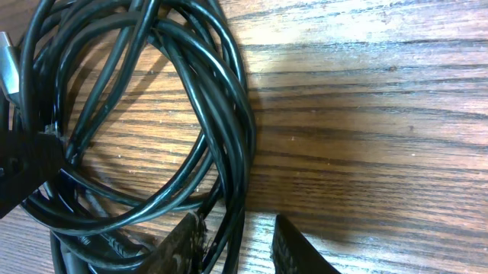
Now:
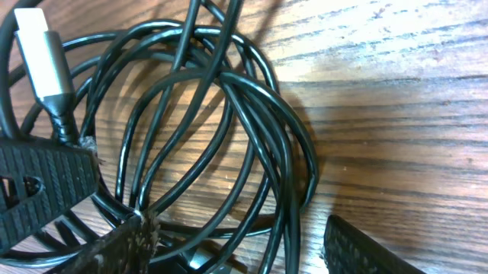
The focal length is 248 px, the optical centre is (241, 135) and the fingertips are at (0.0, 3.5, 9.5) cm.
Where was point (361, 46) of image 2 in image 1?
[311, 6]
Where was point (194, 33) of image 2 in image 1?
out of view
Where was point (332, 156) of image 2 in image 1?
[279, 125]
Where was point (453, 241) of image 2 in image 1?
[392, 210]
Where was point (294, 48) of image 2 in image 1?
[242, 6]
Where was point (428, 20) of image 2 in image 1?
out of view
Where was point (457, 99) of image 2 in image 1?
[402, 64]
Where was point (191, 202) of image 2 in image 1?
[133, 179]
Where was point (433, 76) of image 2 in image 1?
[381, 40]
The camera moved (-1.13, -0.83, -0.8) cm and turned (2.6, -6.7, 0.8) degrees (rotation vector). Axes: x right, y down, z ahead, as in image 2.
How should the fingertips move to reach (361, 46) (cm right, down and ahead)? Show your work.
In image 1: (311, 6)
Lens distortion: small
Corrected for the turn = (311, 6) rotated by (-2.6, 6.7, -0.8) degrees = (340, 14)
Shift in y = 14 - 46 = -32 px
Pixels from centre = 14 - 135 = -121 px
Depth = (focal length · move down - pixels from centre · move ahead) / shift = (248 · (-0.83) - (-121) · (-0.8)) / (-32) = (-205.84 - 96.8) / (-32) = -302.64 / (-32) = 9.5 cm
Right of the camera = (x - centre x) · depth / focal length = (361 - 241) · 9.5 / 248 = 4.6 cm
Down from the camera = (y - centre y) · depth / focal length = (46 - 135) · 9.5 / 248 = -3.4 cm
Offset = (right, down, depth) - fingertips = (4.6, -3.4, 9.5) - (0.0, 3.5, 9.5) = (4.6, -6.9, 0.0) cm
Between the fingers? no
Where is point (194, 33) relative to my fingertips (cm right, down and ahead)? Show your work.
In image 1: out of view, so can't triangulate
Estimated depth ≈ 11.3 cm
Right of the camera = (x - centre x) · depth / focal length = (194 - 241) · 11.3 / 248 = -2.1 cm
Down from the camera = (y - centre y) · depth / focal length = (33 - 135) · 11.3 / 248 = -4.6 cm
Offset = (right, down, depth) - fingertips = (-2.1, -4.6, 11.3) - (0.0, 3.5, 9.5) = (-2.1, -8.1, 1.8) cm
Between the fingers? no
